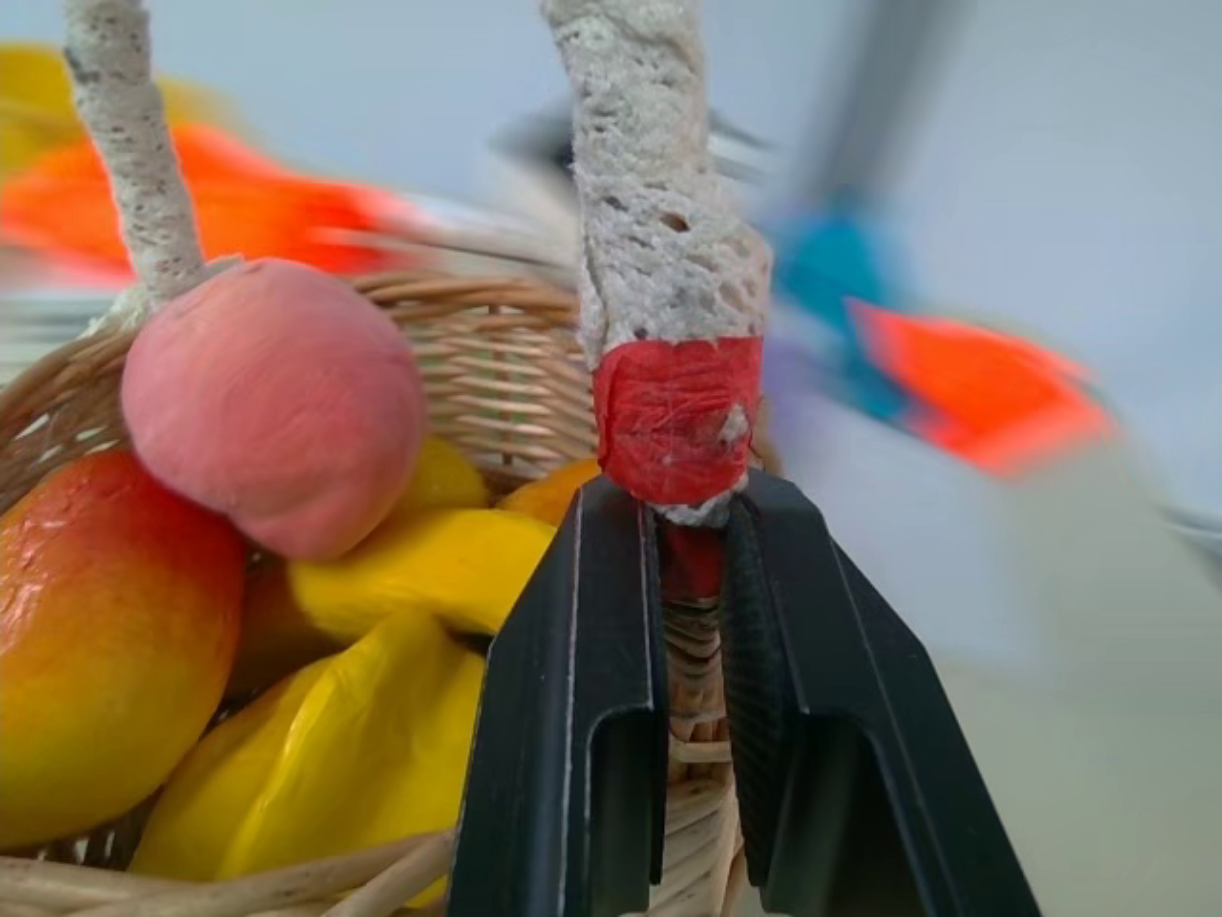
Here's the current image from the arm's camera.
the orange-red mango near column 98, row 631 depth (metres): 0.140
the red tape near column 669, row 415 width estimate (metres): 0.016
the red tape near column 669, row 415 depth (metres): 0.074
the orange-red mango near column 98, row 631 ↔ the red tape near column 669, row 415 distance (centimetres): 12.5
